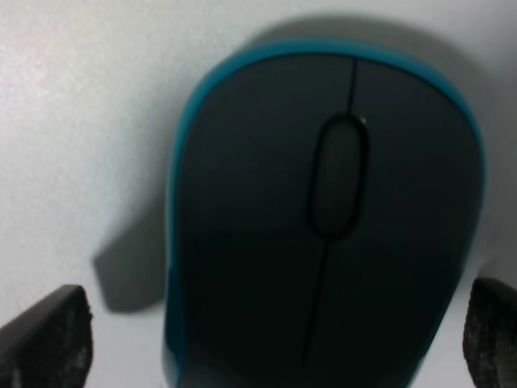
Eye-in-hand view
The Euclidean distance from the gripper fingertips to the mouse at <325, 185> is 45 mm.
